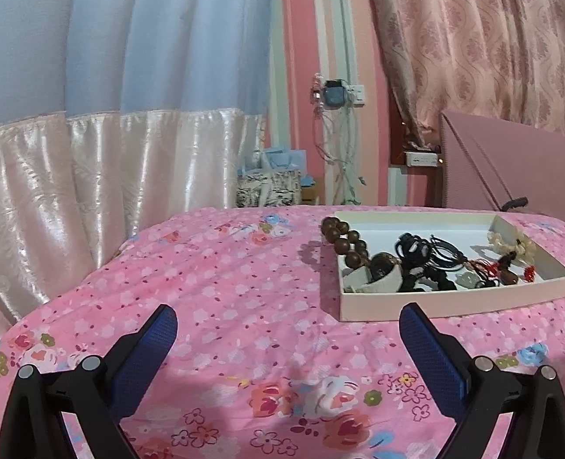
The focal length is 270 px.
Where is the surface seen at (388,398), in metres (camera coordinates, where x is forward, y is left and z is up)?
(0.156, -0.076, -0.121)

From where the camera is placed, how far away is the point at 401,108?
3.261ft

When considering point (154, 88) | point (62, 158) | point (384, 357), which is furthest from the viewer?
point (154, 88)

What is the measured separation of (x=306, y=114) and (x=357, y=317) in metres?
1.051

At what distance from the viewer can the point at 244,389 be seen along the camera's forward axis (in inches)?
6.93

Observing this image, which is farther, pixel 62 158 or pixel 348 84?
pixel 348 84

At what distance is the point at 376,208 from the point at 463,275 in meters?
0.298

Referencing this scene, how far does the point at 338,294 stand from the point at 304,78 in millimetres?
1059

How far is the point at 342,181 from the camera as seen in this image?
1.182 m

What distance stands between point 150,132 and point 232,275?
34.6 centimetres

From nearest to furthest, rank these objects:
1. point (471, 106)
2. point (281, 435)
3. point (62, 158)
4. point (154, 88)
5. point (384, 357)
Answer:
point (281, 435), point (384, 357), point (62, 158), point (154, 88), point (471, 106)

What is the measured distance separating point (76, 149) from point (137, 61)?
231 mm

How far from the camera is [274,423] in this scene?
147 millimetres

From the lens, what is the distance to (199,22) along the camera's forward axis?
19.64 inches

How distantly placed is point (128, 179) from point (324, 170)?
886mm

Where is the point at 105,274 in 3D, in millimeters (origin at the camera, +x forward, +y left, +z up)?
(319, 249, -63)

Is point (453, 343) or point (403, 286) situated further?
point (403, 286)

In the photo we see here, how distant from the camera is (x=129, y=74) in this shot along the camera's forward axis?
0.395 metres

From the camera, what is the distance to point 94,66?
0.892ft

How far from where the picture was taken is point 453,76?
34.81 inches

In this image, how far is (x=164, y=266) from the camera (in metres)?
0.340

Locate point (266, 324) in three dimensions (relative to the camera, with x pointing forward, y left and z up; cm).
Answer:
(24.7, 1.6, -9.0)

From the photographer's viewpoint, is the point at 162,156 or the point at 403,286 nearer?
the point at 403,286
